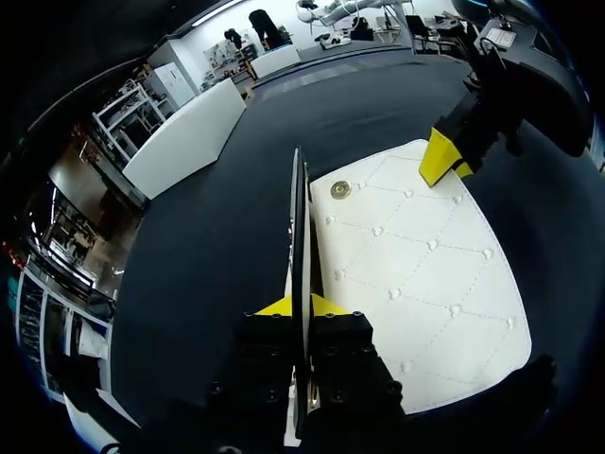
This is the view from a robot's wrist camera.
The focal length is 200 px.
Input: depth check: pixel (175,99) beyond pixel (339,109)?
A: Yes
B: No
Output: A: Yes
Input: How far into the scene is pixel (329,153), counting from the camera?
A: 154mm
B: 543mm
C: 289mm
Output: C: 289mm
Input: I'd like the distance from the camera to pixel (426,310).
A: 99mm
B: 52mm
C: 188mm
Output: A: 99mm
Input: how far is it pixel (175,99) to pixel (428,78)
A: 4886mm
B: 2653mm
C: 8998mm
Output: A: 4886mm
